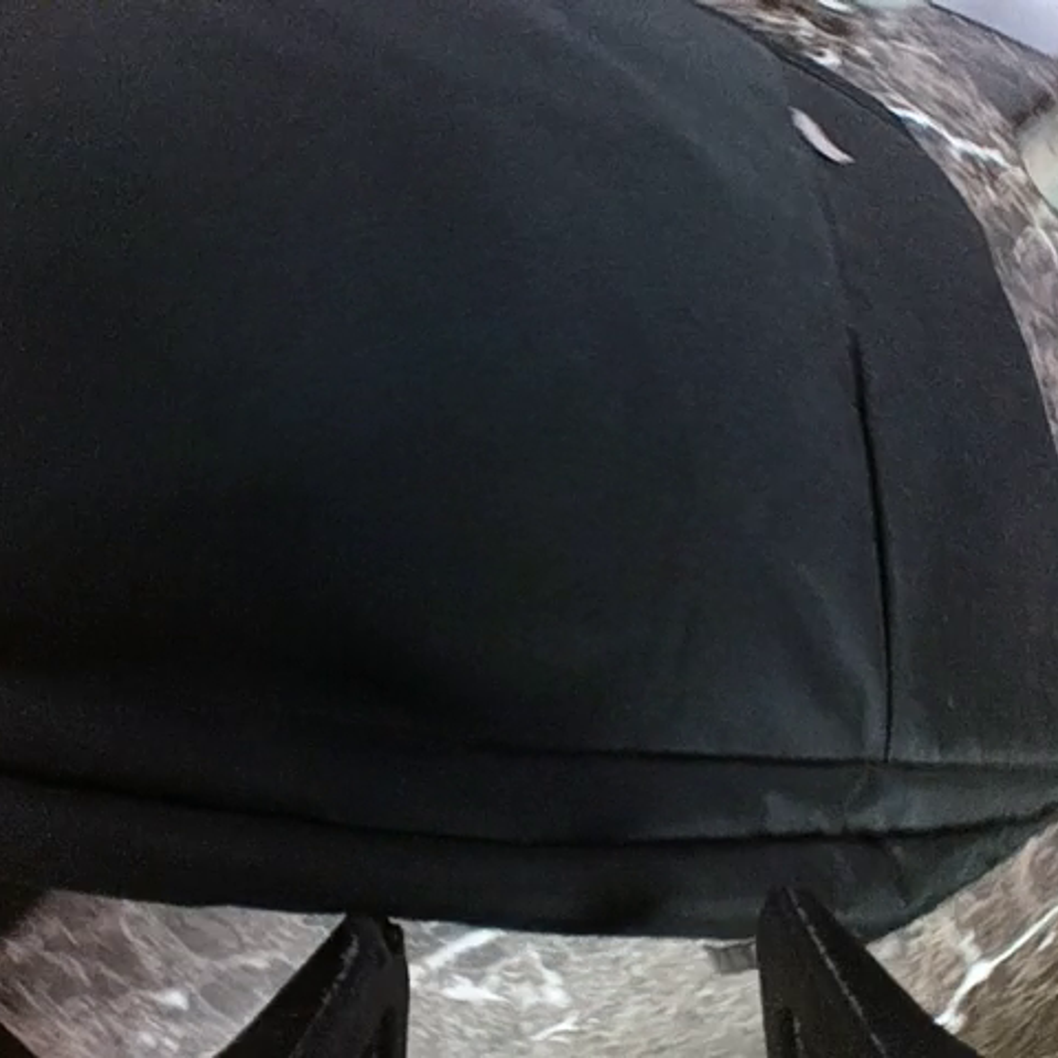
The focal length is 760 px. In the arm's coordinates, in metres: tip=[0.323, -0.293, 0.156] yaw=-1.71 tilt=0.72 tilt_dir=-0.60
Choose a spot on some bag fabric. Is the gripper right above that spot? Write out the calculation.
Bag fabric: pixel (311, 441)
Spot straight below the gripper: (495, 860)
Offset right in the picture ≈ -0.036 m
Offset up in the picture ≈ 0.080 m
Picture right, in the arm's axes = (cos(yaw), sin(yaw)) = (cos(-1.71), sin(-1.71)) = (-0.139, -0.990)
Picture up, in the arm's axes = (-sin(yaw), cos(yaw)) = (0.990, -0.139)
Move = offset right × picture right + offset up × picture up = -0.036 × (-0.139, -0.990) + 0.080 × (0.990, -0.139) = (0.084, 0.025) m
Target = tip + move = (0.323, -0.293) + (0.084, 0.025) = (0.407, -0.268) m
Distance to move = √(0.084² + 0.025²) = 0.088 m
Lined up (within 0.02 m)? 0.088 ≥ 0.02, so no
